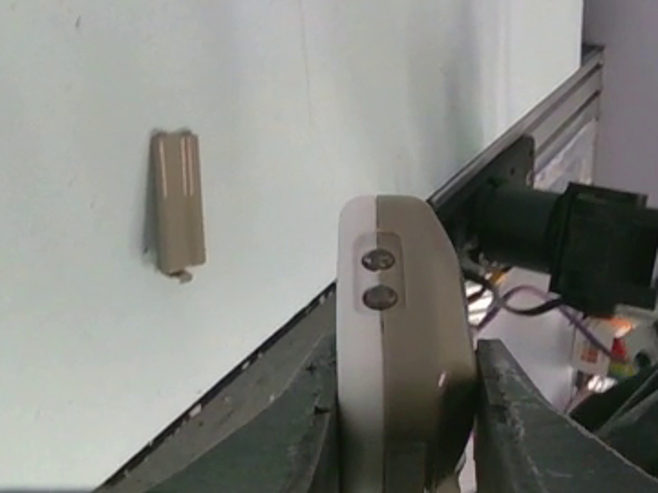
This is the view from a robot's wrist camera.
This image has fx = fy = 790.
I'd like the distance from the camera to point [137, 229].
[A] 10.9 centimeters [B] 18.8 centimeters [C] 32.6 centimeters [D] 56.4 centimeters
C
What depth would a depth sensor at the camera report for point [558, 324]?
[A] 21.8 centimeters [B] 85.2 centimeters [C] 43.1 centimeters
B
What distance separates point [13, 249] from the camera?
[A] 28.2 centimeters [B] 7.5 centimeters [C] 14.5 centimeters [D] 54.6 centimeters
A
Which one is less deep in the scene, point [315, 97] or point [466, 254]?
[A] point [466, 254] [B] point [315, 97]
B
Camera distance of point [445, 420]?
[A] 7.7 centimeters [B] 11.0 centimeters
B
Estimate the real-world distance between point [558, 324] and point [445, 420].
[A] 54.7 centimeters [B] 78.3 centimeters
B
